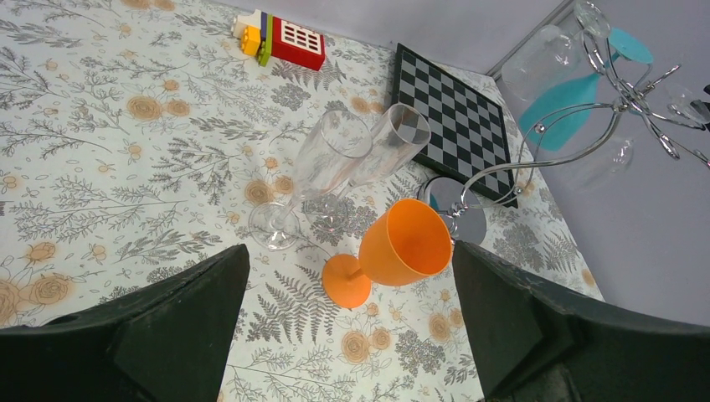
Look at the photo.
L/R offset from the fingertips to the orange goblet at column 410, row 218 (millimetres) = right: 62
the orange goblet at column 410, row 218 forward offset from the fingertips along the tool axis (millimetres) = 166
